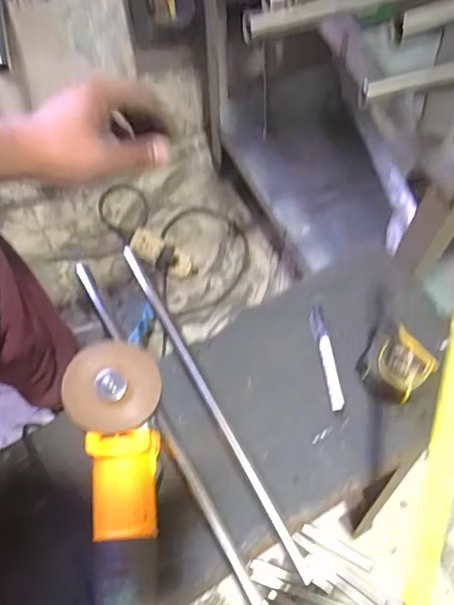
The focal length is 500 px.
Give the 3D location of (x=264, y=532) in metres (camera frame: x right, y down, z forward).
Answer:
(0.040, 0.245, 0.477)

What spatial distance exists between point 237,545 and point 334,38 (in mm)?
569

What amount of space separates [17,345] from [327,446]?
16.02 inches

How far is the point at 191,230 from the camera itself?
1.190 m

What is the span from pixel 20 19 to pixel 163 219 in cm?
39.0

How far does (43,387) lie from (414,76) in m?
0.632

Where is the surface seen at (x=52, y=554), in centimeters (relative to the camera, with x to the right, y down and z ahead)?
(-18.2, 26.4, 47.6)

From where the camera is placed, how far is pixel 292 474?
1.674 ft

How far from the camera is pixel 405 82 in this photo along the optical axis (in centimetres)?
55.5

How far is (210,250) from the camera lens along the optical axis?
1.171 metres

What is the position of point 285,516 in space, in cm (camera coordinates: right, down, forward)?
(6.2, 23.1, 48.5)

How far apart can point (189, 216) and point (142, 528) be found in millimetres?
847

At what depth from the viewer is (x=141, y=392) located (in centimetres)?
46.9

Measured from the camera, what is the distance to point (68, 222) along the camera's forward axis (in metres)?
1.174

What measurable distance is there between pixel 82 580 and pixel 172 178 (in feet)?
3.064

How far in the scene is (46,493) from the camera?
51.0 centimetres

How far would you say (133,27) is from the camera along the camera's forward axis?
1.244 metres

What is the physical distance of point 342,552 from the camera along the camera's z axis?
2.673 ft
